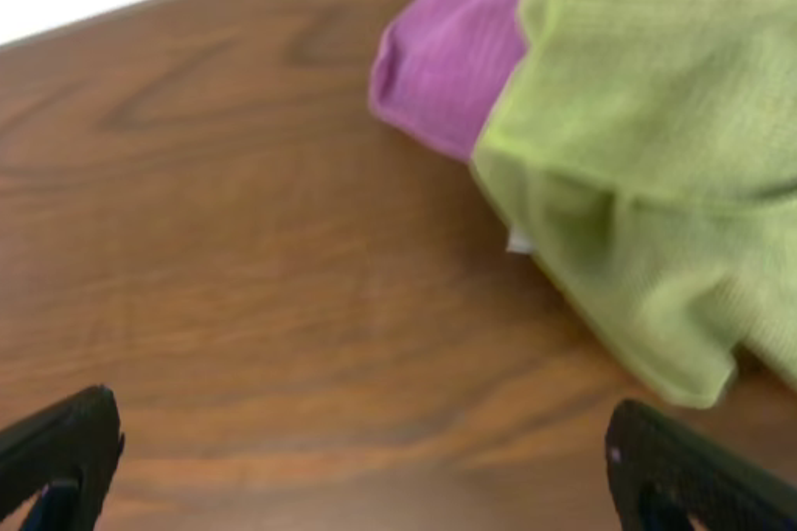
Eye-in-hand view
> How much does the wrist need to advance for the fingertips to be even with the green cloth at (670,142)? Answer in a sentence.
The fingertips would come level with the green cloth at (670,142) after a forward move of 4.7 inches.
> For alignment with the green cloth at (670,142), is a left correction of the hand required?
no
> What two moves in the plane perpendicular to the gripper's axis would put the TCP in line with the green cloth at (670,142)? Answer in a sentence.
Aligning the claw with the green cloth at (670,142) in the end effector's frame takes 4.6 inches to the right and 1.1 inches up.
